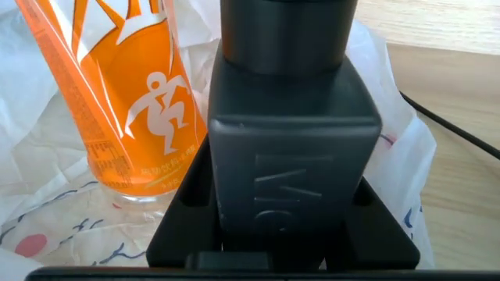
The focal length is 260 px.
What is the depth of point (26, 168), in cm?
15.6
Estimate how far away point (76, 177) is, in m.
0.156
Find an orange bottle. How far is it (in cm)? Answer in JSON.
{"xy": [105, 38], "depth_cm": 8.1}
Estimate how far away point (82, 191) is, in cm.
14.9
